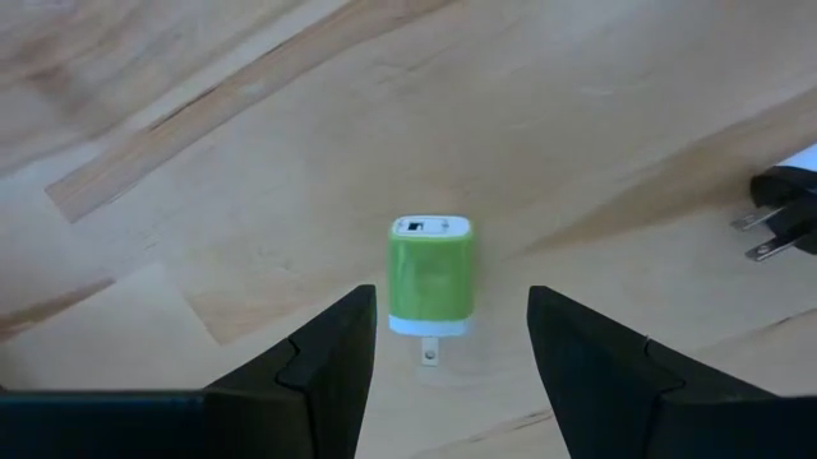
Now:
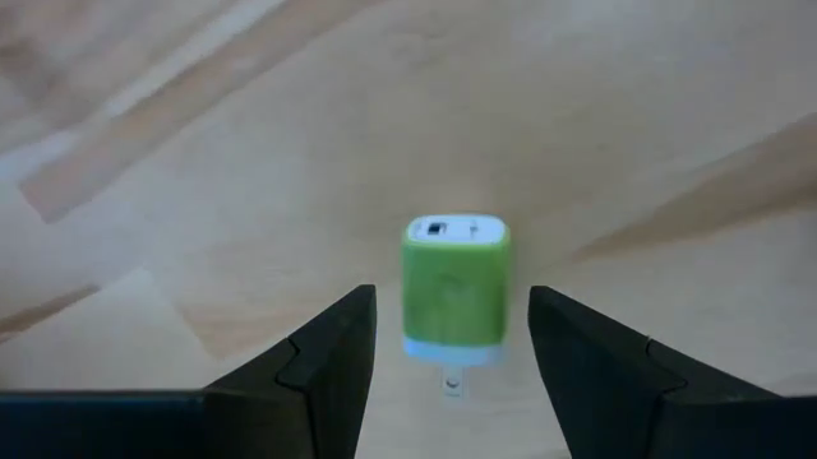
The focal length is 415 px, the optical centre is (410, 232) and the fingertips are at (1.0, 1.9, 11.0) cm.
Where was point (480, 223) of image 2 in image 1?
[450, 221]
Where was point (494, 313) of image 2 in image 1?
[464, 293]
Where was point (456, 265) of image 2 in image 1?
[432, 254]
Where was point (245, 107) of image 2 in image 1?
[254, 123]
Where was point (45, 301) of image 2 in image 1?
[62, 294]
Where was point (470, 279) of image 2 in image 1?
[444, 267]
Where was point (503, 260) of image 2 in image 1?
[470, 250]
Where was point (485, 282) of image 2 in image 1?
[456, 268]
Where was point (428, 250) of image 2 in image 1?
[409, 243]
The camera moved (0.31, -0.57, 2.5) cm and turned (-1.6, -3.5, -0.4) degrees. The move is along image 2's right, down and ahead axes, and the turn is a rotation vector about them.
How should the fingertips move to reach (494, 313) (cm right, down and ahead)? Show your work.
In image 1: (464, 293)
Lens distortion: small
Corrected for the turn = (464, 293) rotated by (1.6, 3.5, 0.4) degrees = (489, 282)
Parallax in y = 282 - 313 = -31 px
Pixels from centre = 282 - 232 = 50 px
Depth = (focal length * move down - pixels from centre * move ahead) / parallax = (415 * (-0.57) - 50 * 2.5) / (-31) = (-236.55 - 125) / (-31) = -361.55 / (-31) = 11.7 cm
Right of the camera = (x - centre x) * depth / focal length = (494 - 410) * 11.7 / 415 = 2.4 cm
Down from the camera = (y - centre y) * depth / focal length = (313 - 232) * 11.7 / 415 = 2.3 cm
From the fingertips = (right, down, depth) - fingertips = (2.4, 2.3, 11.7) - (1.0, 1.9, 11.0) = (1.4, 0.4, 0.7) cm
Would the fingertips close on that exact spot? maybe
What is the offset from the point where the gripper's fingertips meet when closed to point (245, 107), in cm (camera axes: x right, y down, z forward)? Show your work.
In image 1: (254, 123)
Lens distortion: small
Corrected for the turn = (254, 123) rotated by (1.6, 3.5, 0.4) degrees = (282, 112)
Parallax in x = 282 - 245 = 37 px
Pixels from centre = 282 - 410 = -128 px
Depth = (focal length * move right - pixels from centre * move ahead) / parallax = (415 * 0.31 - (-128) * 2.5) / 37 = (128.65 - (-320)) / 37 = 448.65 / 37 = 12.1 cm
Right of the camera = (x - centre x) * depth / focal length = (245 - 410) * 12.1 / 415 = -4.8 cm
Down from the camera = (y - centre y) * depth / focal length = (107 - 232) * 12.1 / 415 = -3.6 cm
From the fingertips = (right, down, depth) - fingertips = (-4.8, -3.6, 12.1) - (1.0, 1.9, 11.0) = (-5.8, -5.5, 1.1) cm
Would the fingertips close on that exact spot? no
